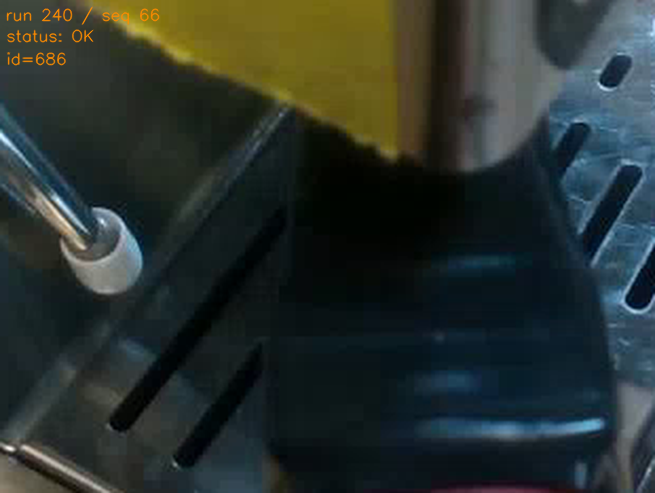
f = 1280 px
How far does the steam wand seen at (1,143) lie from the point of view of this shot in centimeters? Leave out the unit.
21.9
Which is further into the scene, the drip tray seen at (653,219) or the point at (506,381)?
drip tray seen at (653,219)
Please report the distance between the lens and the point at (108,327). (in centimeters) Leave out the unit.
27.5
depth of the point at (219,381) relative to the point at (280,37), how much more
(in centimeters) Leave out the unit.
18.6
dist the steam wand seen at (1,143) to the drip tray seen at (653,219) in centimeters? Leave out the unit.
14.5
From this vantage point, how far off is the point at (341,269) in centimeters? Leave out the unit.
9.8
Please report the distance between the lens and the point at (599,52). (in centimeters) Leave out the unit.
31.5
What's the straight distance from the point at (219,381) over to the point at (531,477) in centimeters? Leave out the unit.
17.9
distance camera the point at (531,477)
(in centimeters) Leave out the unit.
9.2
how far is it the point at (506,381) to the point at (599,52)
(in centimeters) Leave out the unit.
23.6
